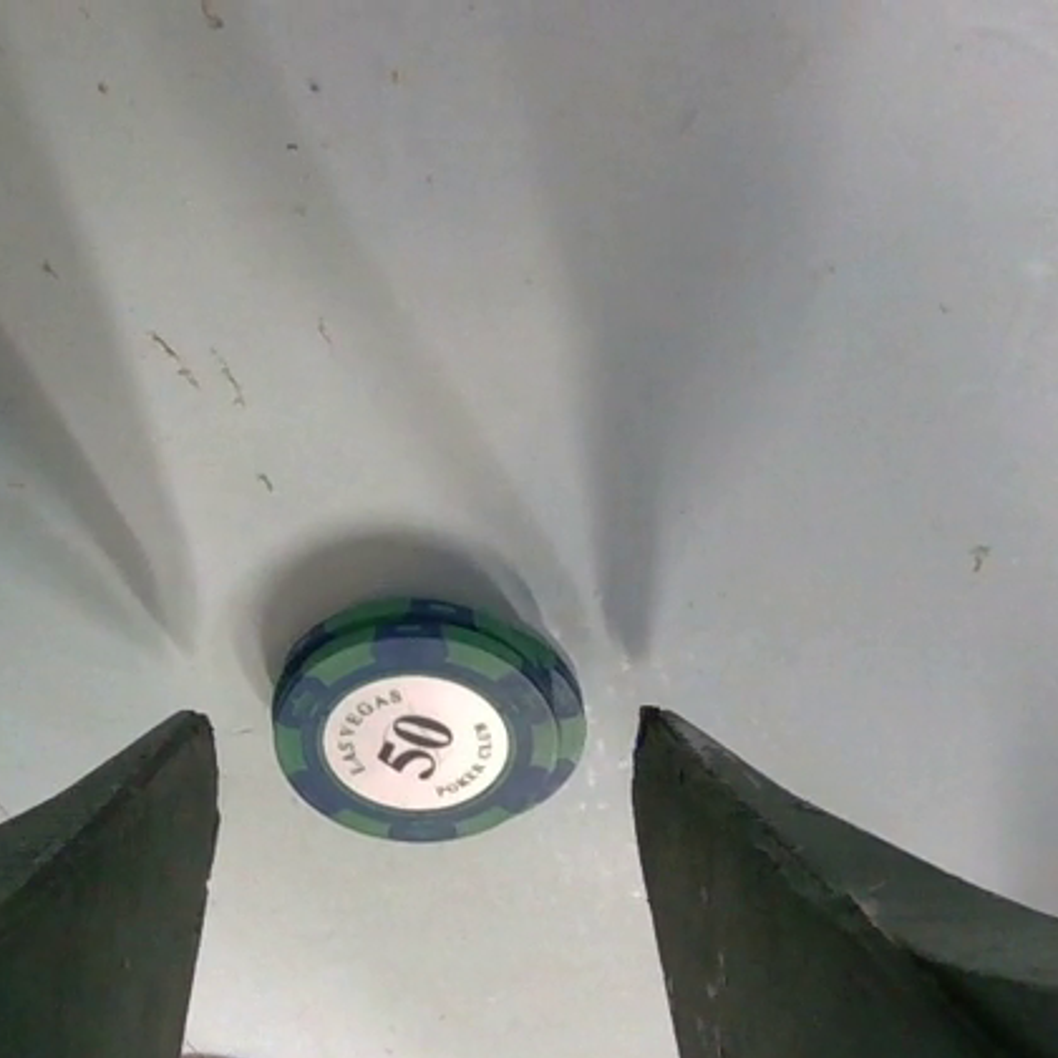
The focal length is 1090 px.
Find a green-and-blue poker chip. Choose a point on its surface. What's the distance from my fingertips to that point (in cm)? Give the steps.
Where the fingertips would meet: pixel (423, 734), depth ≈ 14.9 cm
Green-and-blue poker chip: pixel (429, 716), depth ≈ 15.3 cm
Forward = object depth − fingertip depth = 15.3 − 14.9 = 0.4 cm
Right of the fingertips ≈ 0.1 cm
Down from the fingertips ≈ -0.2 cm
Straight-line distance = √(forward² + right² + down²) = √(0.4² + 0.1² + (-0.2)²) = 0.5 cm
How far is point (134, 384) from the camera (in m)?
0.130
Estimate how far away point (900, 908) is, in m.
0.080
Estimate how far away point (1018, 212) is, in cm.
11.6
